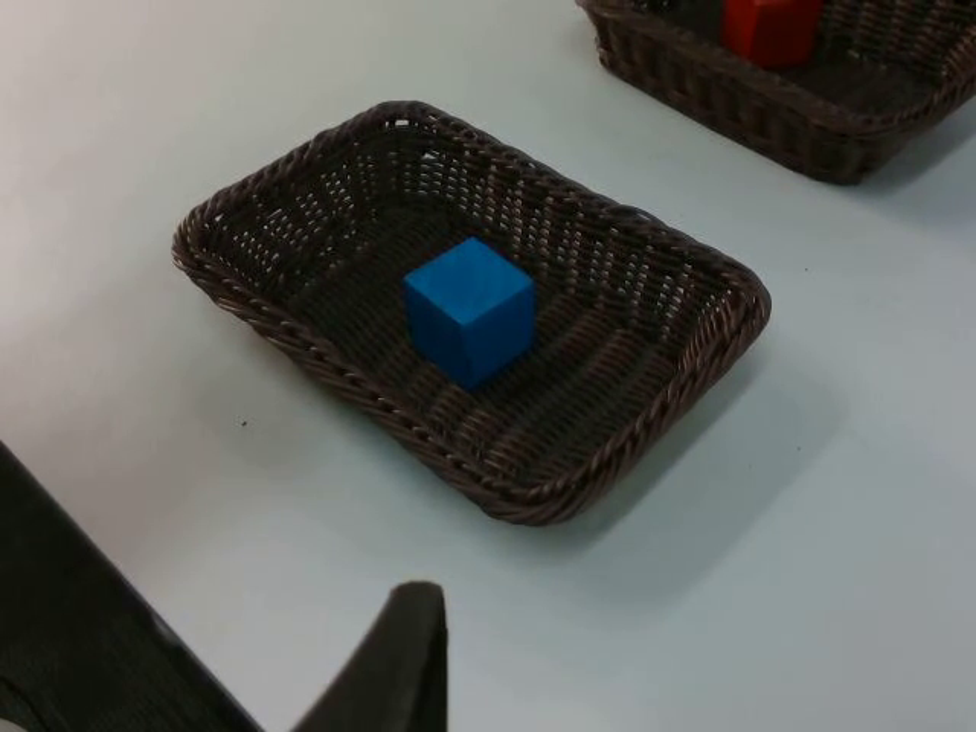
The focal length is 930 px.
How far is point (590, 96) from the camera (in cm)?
69.9
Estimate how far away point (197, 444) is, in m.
0.494
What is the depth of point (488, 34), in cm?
76.4
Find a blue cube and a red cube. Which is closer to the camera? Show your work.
Blue cube: pixel (468, 310), depth ≈ 46.5 cm
Red cube: pixel (770, 28), depth ≈ 65.1 cm
Compare the depths: 46.5 < 65.1
Closer to the camera: blue cube
